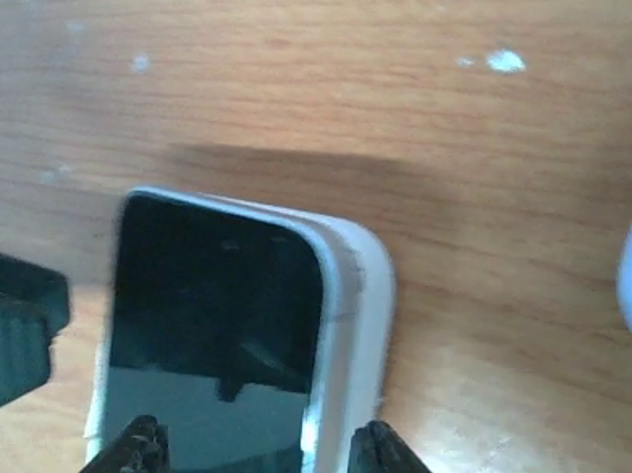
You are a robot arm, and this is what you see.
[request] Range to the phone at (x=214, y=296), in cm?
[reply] about 13.1 cm
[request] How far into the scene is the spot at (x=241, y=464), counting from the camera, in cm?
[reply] about 12.9 cm
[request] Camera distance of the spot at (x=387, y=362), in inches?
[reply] about 5.2 in
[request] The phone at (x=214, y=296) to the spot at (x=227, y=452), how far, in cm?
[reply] about 3.3 cm
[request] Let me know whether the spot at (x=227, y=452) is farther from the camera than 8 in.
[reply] no
